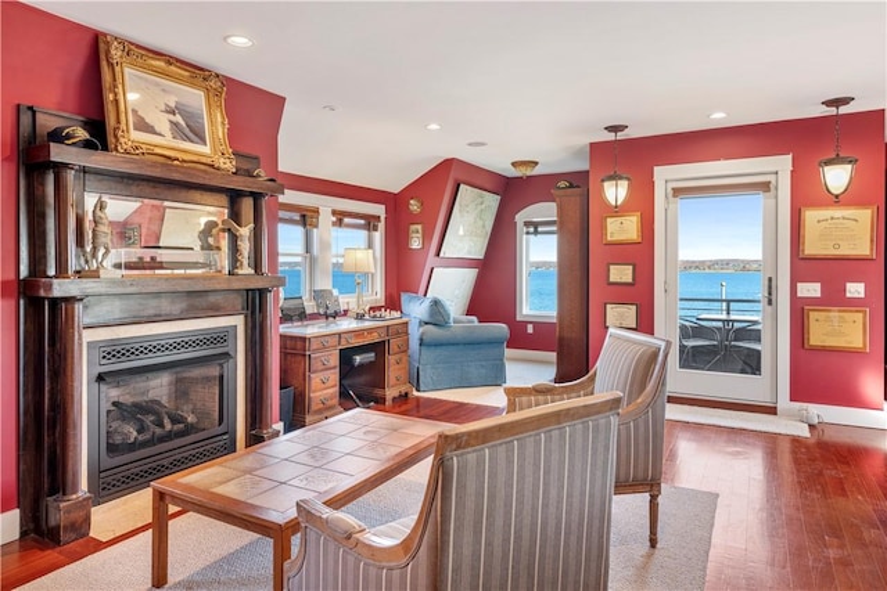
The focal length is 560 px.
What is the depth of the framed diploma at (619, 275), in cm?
539.5
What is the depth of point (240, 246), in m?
3.549
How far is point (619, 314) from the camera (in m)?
5.391
